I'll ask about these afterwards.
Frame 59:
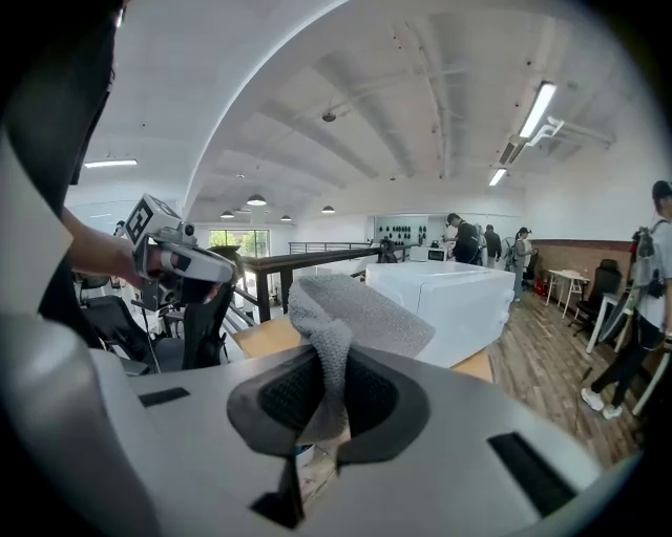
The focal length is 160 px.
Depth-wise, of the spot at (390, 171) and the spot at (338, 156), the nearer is the spot at (338, 156).
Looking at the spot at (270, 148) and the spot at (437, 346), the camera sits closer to the spot at (437, 346).
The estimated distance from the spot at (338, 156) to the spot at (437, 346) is 5.20 metres.
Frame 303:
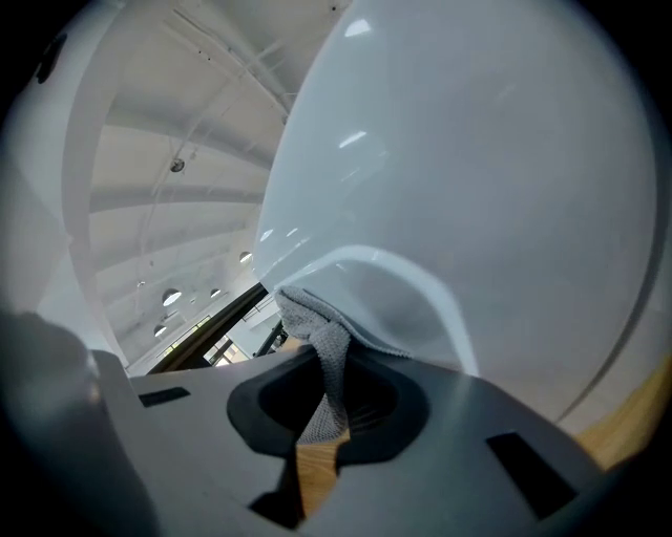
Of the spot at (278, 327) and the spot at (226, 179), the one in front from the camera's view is the spot at (278, 327).
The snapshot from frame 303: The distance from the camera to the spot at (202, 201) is 3.16 metres.
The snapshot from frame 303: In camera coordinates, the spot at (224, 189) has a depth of 3.50 metres.
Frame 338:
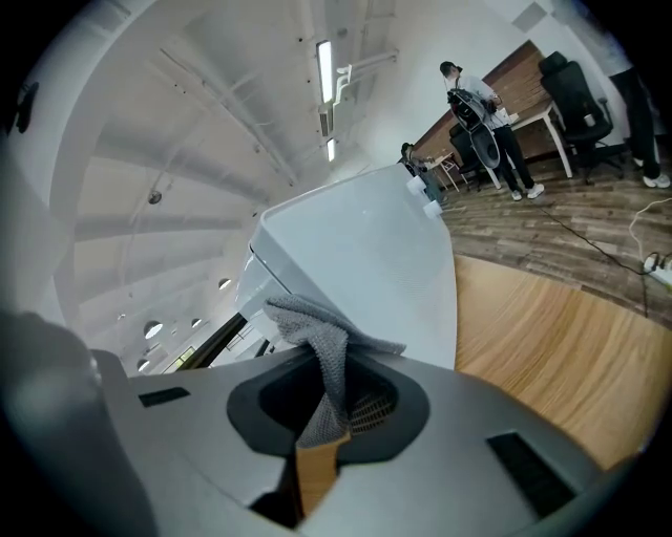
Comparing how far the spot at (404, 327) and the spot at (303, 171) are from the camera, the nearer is the spot at (404, 327).
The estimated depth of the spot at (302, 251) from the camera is 0.10 metres.
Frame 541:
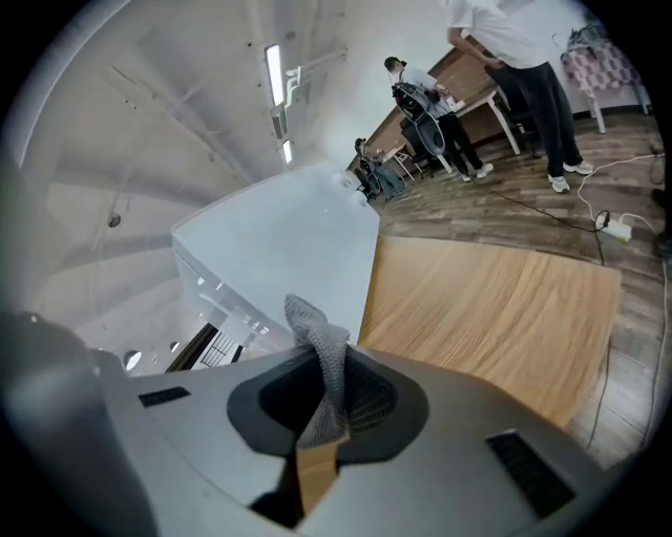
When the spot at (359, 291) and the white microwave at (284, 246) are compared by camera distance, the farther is the spot at (359, 291).
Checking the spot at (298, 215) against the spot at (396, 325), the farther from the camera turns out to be the spot at (298, 215).
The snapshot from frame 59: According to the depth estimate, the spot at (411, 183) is 5.36 metres from the camera.
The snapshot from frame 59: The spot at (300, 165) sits 4.61 metres from the camera.
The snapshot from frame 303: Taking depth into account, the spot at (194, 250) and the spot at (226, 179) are 2.78 metres apart.
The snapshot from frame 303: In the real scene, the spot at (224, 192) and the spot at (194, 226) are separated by 1.30 metres, point to point.
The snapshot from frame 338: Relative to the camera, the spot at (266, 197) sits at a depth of 5.45 metres.
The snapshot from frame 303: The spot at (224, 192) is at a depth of 3.60 metres.
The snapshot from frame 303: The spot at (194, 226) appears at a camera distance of 3.59 metres.
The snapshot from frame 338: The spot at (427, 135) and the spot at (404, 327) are 4.22 metres apart.
